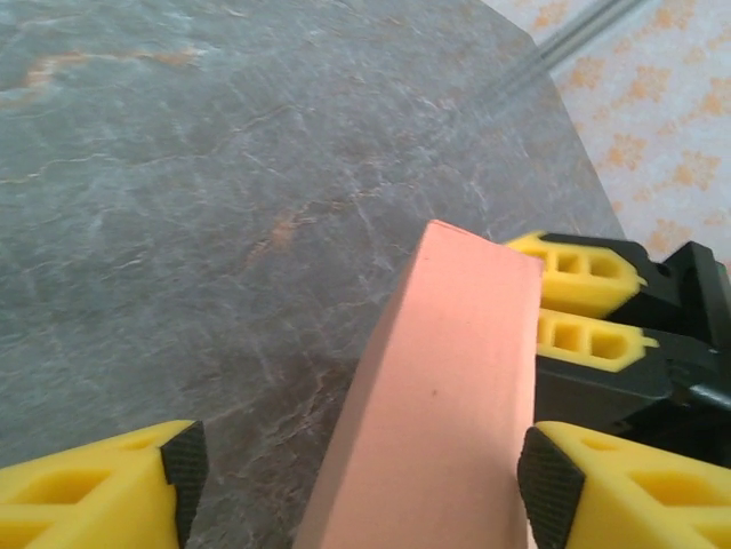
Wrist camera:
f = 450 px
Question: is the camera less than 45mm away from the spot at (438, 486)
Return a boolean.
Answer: false

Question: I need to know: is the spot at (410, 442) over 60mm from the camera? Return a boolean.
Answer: true

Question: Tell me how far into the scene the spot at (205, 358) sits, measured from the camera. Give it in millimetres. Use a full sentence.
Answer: The depth of the spot at (205, 358) is 173mm.

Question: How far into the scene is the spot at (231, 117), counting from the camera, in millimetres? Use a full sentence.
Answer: The picture puts the spot at (231, 117) at a depth of 228mm.

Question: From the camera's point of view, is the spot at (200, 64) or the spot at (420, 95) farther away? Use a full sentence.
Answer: Of the spot at (420, 95) and the spot at (200, 64), the one sitting further away is the spot at (420, 95).

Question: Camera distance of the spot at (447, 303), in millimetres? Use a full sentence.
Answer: Measured from the camera, the spot at (447, 303) is 128mm away.

